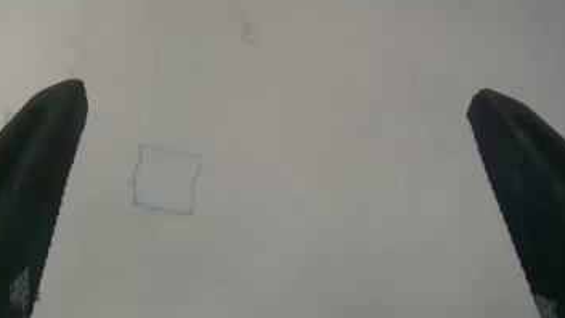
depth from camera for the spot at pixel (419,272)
43.8 centimetres

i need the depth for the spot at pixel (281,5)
44.2 centimetres

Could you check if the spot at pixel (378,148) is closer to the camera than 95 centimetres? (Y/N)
Y

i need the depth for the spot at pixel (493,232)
45.0 centimetres

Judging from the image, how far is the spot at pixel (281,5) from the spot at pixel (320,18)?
3.5 centimetres

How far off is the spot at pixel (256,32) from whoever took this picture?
43.6 centimetres

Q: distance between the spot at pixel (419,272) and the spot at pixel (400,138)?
10.9 centimetres

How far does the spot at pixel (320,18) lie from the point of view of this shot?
44.6 centimetres

